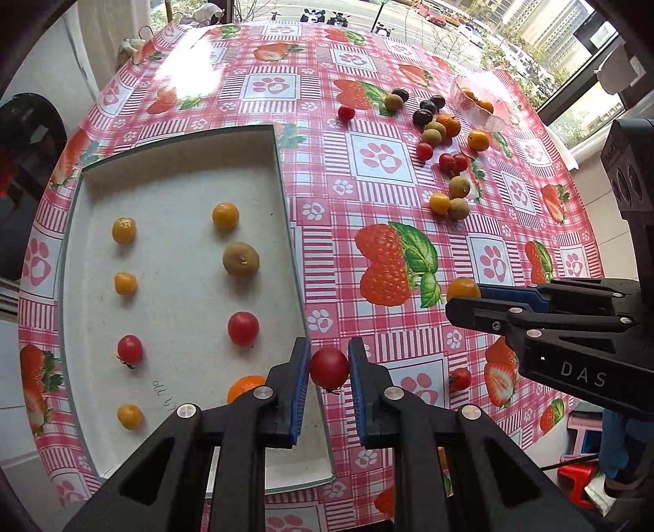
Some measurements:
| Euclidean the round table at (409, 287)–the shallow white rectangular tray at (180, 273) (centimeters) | 19.5 |
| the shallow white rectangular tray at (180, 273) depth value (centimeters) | 17.6 |
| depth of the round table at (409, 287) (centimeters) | 21.9 |
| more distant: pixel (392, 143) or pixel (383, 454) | pixel (392, 143) |
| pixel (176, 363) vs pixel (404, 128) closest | pixel (176, 363) |
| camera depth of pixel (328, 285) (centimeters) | 20.4 |
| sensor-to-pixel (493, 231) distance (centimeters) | 26.3 |
